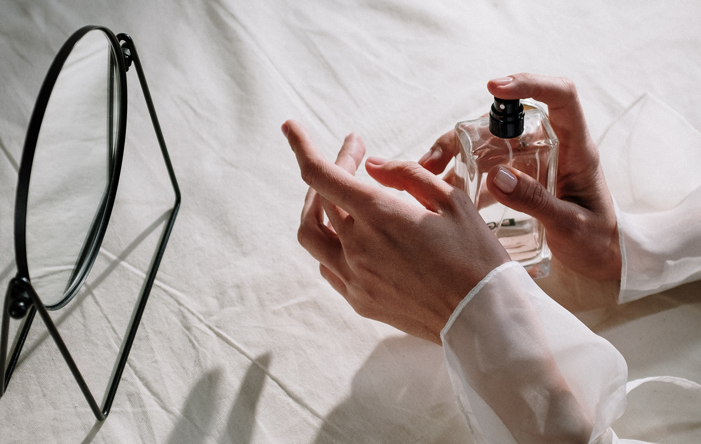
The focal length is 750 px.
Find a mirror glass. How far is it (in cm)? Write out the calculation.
Pixel: (72, 168)
Edge pixels: (47, 305), (95, 29)
Size in pixels = √((95 - 47)² + (305 - 29)²) = 280 px
Actual size ≈ 15.9 cm
Distance from the camera = focal length · actual size / size in pixels = 750 · 15.9 / 280 = 42.6 cm
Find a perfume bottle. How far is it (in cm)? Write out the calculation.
Pixel: (516, 151)
Edge pixels: (496, 97), (533, 277)
Size in pixels = √((533 - 496)² + (277 - 97)²) = 184 px
Actual size ≈ 10.7 cm
Distance from the camera = focal length · actual size / size in pixels = 750 · 10.7 / 184 = 43.6 cm
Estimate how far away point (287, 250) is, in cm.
50.4
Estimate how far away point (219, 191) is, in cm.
53.7
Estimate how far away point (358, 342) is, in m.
0.46
